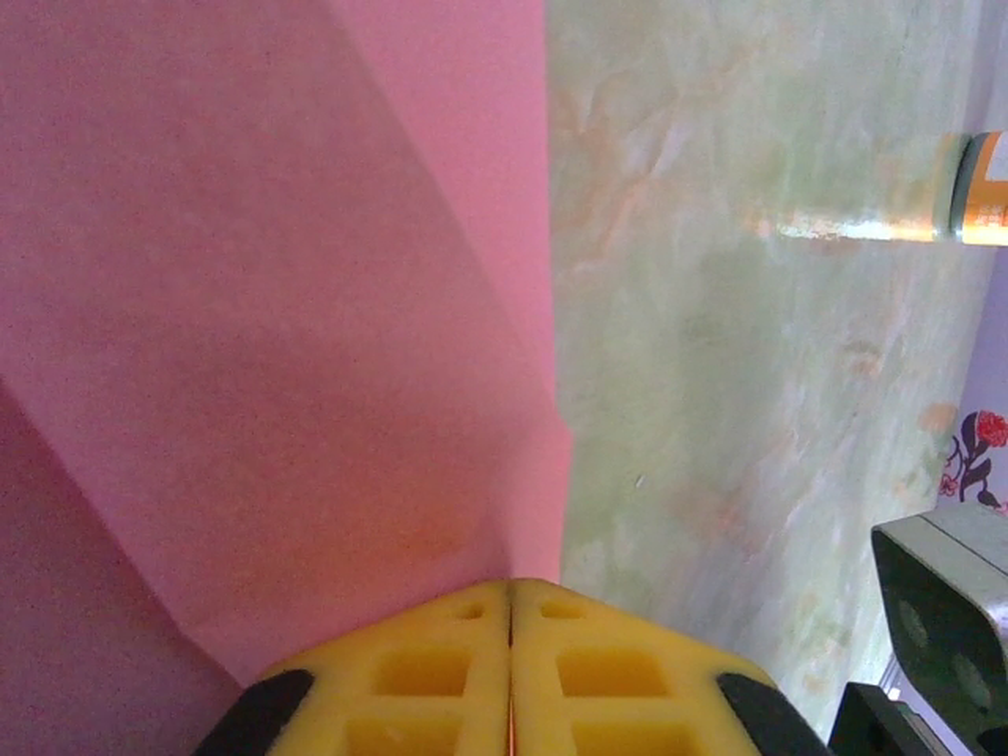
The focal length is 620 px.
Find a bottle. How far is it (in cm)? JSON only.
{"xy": [980, 189], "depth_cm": 28.6}
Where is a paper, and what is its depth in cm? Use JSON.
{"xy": [284, 315], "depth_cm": 6.1}
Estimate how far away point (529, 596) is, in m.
0.082
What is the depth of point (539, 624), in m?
0.074
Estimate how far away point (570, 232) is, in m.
0.091
